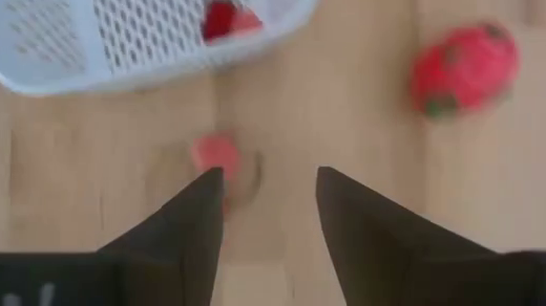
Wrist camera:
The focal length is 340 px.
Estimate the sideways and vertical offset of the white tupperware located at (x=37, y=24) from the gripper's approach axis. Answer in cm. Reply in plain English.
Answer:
To line the gripper up with the white tupperware located at (x=37, y=24) in its own frame, it should move 14.0 cm left and 3.7 cm up.
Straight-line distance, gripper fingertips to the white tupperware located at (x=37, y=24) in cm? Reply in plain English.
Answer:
The fingertips are 19.0 cm from the white tupperware located at (x=37, y=24).
